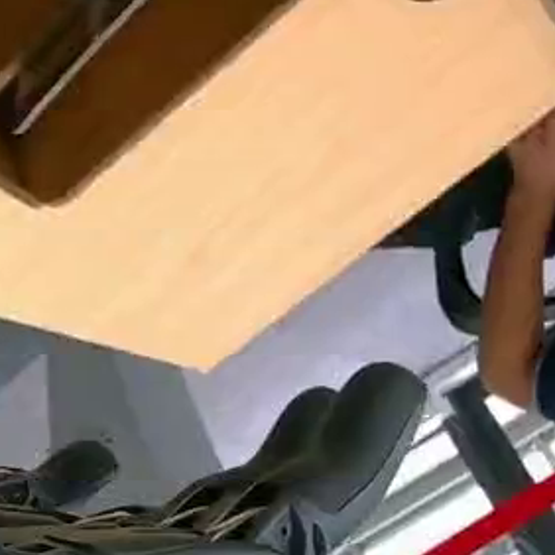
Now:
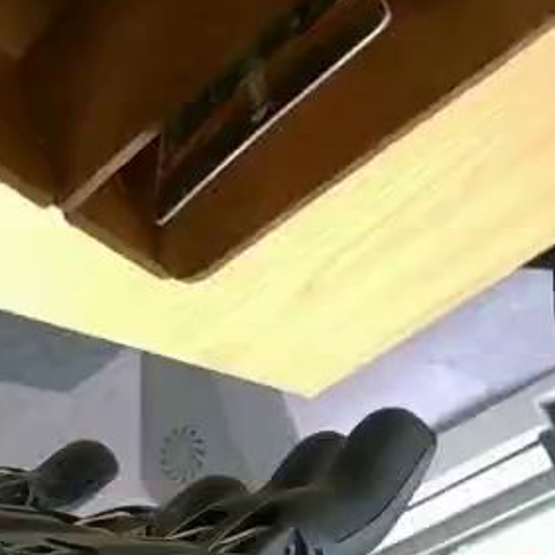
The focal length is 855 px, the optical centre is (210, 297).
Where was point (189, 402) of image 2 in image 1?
[97, 404]
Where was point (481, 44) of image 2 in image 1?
out of view
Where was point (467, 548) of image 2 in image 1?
[384, 539]
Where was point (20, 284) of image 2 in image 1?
out of view
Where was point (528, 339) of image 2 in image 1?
[423, 327]
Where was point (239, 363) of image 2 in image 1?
[135, 339]
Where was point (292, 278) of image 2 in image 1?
[177, 250]
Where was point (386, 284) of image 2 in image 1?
[268, 255]
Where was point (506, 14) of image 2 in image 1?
out of view
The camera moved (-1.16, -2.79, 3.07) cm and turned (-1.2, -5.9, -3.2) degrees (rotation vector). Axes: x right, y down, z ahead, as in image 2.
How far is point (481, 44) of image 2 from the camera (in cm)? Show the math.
In image 1: out of view, so can't triangulate
Depth by eye ≈ 16.9 cm
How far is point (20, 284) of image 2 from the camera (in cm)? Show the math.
In image 1: out of view, so can't triangulate
Depth by eye ≈ 42.3 cm
